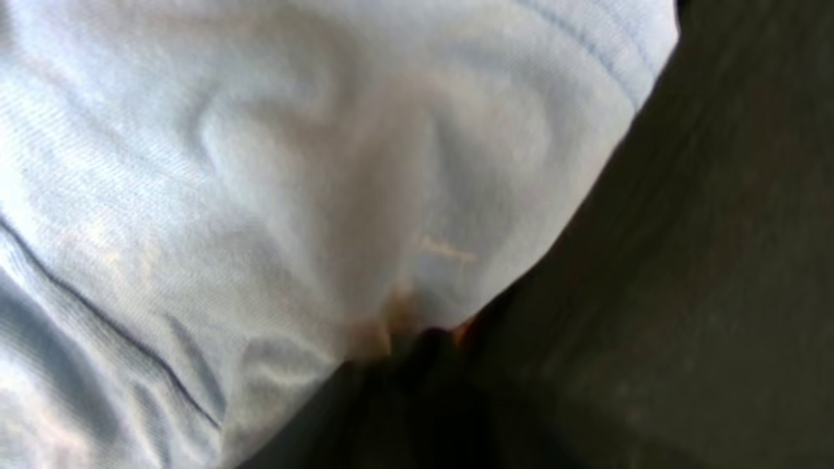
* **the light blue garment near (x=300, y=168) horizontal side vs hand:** left
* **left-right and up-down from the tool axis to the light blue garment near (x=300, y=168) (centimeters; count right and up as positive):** (-2.3, 4.7)
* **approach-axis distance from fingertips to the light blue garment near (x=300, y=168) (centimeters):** 1.2
